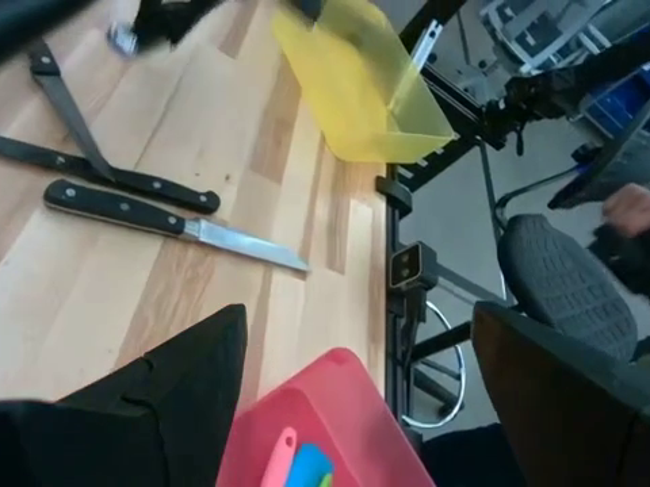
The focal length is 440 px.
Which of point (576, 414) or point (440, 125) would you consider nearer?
point (576, 414)

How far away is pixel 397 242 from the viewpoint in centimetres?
52.9

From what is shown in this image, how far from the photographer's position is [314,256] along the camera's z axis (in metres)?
0.446

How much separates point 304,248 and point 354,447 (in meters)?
0.189

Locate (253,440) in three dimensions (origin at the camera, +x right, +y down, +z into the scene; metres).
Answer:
(-0.053, 0.146, 0.323)

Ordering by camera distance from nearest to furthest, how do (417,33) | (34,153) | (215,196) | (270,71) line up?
(34,153)
(215,196)
(270,71)
(417,33)

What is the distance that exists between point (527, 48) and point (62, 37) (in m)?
2.983

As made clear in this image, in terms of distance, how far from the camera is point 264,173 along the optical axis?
1.511ft

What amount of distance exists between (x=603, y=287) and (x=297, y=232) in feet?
3.368

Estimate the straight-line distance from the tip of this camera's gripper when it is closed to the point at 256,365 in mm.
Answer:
265

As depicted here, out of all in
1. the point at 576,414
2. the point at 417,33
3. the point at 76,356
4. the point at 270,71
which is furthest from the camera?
the point at 417,33

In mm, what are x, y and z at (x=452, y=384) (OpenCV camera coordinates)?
(445, 492, 1513)

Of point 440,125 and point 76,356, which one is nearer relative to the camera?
point 76,356

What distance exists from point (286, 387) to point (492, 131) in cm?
68.4

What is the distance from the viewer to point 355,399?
13.77 inches

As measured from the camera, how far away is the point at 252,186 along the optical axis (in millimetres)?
443

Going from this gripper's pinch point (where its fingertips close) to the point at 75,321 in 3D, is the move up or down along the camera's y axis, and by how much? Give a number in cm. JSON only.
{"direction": "down", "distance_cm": 3.2}

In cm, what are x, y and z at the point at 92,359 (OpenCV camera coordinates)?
(-15.4, 7.7, 28.8)

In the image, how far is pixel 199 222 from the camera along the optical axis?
1.233ft

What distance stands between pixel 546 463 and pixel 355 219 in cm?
43.6

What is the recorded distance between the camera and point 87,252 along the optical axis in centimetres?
31.9

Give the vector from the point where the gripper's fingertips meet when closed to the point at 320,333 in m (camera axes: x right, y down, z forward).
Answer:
(-0.015, 0.063, 0.295)

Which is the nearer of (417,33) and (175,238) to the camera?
(175,238)

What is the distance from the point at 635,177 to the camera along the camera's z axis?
1041 millimetres

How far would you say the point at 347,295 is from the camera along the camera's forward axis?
0.446 meters

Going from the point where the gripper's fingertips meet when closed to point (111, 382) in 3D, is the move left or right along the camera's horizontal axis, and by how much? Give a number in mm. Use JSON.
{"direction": "left", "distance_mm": 43}

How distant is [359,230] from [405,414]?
0.201 meters
